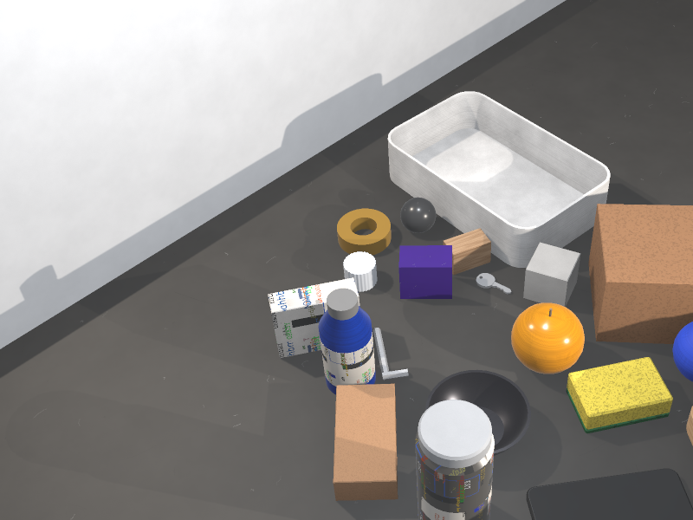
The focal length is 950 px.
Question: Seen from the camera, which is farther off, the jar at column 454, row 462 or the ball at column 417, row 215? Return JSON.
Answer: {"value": "ball"}

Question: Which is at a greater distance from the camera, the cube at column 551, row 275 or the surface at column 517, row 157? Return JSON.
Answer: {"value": "surface at column 517, row 157"}

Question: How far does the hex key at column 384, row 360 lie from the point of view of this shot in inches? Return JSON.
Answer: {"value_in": 39.2}

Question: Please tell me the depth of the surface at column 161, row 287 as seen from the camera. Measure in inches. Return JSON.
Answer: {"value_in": 43.6}

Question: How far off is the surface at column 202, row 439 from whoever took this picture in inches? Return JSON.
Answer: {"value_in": 37.4}

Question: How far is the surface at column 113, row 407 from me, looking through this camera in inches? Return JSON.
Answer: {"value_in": 38.8}

